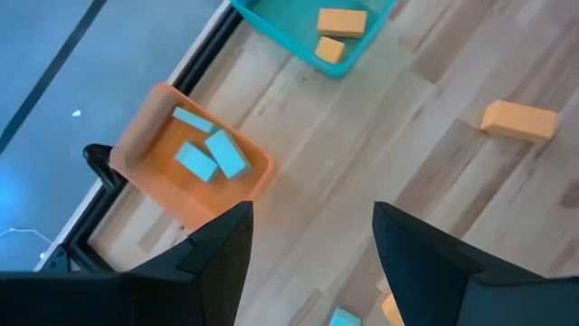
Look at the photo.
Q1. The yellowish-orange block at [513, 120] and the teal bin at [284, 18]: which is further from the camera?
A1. teal bin

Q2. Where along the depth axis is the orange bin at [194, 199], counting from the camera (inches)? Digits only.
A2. 16.3

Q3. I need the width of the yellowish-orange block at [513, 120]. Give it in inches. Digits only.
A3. 1.5

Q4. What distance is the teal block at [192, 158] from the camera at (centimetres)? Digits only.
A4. 40.3

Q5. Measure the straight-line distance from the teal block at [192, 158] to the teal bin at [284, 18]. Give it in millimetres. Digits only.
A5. 234

